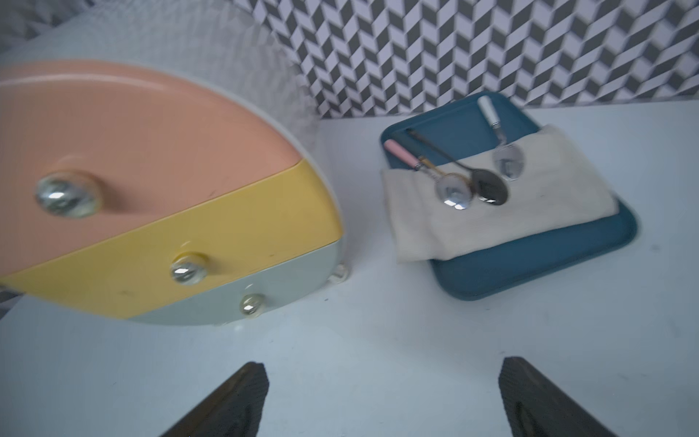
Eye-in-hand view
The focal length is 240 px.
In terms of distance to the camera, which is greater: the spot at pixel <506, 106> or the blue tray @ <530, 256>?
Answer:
the spot at pixel <506, 106>
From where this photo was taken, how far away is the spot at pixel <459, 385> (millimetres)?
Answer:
221 mm
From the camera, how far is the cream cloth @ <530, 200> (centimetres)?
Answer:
29.0 cm
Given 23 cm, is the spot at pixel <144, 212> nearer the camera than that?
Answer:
yes
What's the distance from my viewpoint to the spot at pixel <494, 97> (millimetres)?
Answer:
405 mm
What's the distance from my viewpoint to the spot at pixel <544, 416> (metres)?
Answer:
0.066 m
